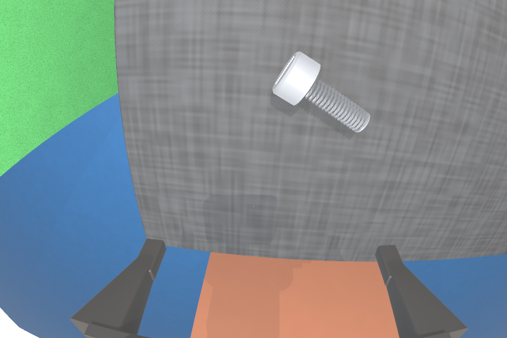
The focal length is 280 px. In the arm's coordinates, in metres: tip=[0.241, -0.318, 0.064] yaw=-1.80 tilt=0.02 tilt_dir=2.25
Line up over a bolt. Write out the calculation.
Bolt: pixel (318, 92)
Spot straight below the gripper: (274, 156)
Offset right in the picture ≈ 0.025 m
Offset up in the picture ≈ 0.056 m
Picture right, in the arm's axes = (cos(yaw), sin(yaw)) = (cos(-1.80), sin(-1.80)) = (-0.227, -0.974)
Picture up, in the arm's axes = (-sin(yaw), cos(yaw)) = (0.974, -0.227)
Move = offset right · picture right + offset up · picture up = 0.025 · (-0.227, -0.974) + 0.056 · (0.974, -0.227) = (0.049, -0.037) m
Target = tip + move = (0.241, -0.318) + (0.049, -0.037) = (0.290, -0.355) m
Length of the move = √(0.049² + (-0.037)²) = 0.061 m
Lined up already (within 0.02 m)? 0.061 ≥ 0.02, so no
